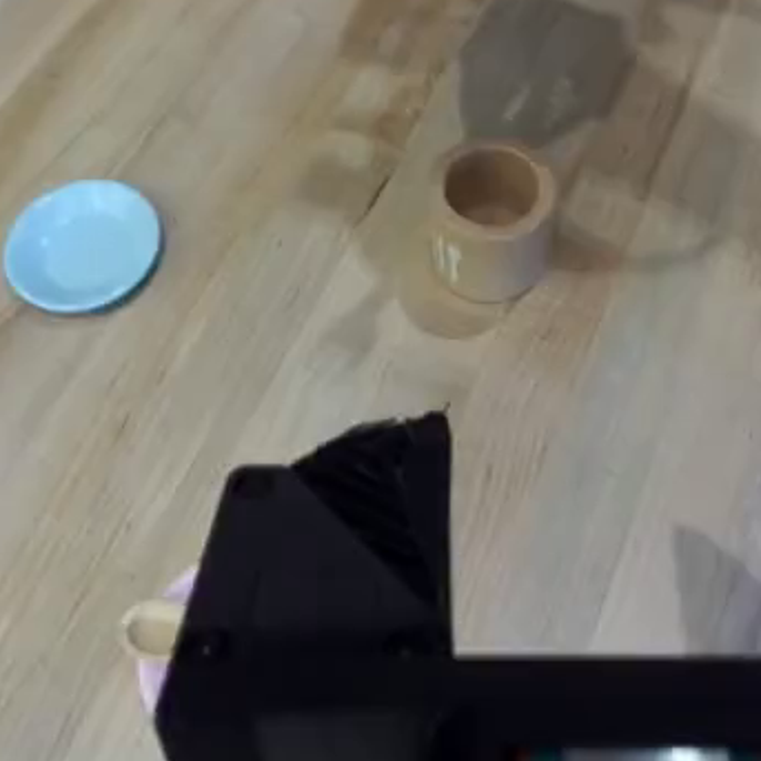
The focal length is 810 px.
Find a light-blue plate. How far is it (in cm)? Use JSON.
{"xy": [87, 236], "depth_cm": 42.4}
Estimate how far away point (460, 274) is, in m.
0.390
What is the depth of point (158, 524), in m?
0.364
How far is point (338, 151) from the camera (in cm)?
44.9
